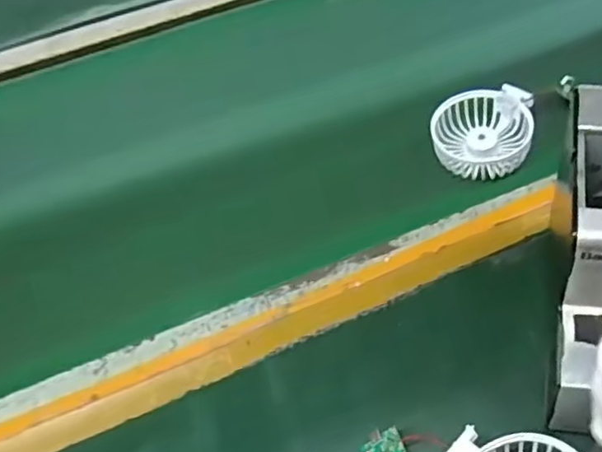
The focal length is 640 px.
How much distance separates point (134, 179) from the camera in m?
0.82

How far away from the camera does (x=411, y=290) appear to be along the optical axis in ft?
1.61

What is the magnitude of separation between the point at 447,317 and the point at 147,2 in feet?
1.74

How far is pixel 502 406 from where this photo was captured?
420 mm

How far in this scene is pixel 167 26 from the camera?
2.639 ft

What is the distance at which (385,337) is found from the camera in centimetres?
47.5

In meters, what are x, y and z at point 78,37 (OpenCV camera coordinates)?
(-0.228, -0.200, 0.791)

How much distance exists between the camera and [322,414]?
0.45 metres

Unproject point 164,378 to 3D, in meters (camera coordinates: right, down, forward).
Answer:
(-0.095, 0.114, 0.501)

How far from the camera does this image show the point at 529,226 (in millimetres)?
499

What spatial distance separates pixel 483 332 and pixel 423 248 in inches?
3.50

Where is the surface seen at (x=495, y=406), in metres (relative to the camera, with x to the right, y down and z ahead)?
(0.135, 0.126, 0.422)

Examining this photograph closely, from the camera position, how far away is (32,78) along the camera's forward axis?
2.579ft

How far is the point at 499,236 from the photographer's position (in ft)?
1.65

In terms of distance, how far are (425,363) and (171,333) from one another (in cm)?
19.8

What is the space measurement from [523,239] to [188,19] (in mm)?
495
